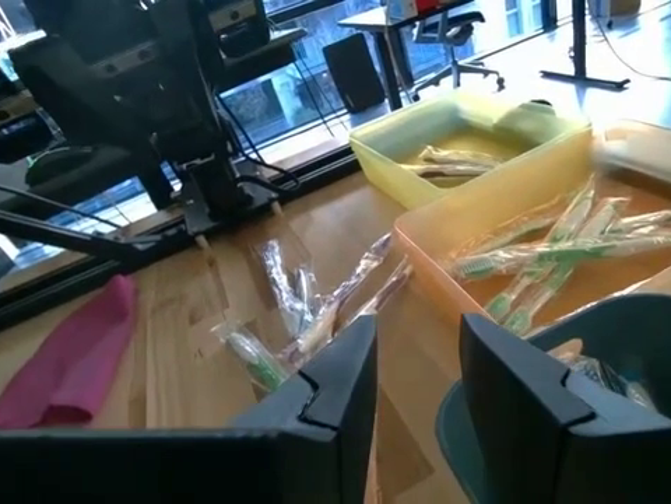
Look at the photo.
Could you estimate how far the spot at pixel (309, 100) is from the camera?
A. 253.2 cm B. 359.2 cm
B. 359.2 cm
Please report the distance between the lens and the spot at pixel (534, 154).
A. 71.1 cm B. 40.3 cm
B. 40.3 cm
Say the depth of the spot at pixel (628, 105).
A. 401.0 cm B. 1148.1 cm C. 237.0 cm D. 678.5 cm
C. 237.0 cm
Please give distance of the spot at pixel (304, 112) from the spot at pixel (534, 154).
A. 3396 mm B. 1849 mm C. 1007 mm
A. 3396 mm
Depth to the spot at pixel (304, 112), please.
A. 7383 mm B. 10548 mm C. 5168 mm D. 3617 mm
D. 3617 mm
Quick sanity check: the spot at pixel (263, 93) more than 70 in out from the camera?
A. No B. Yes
B. Yes
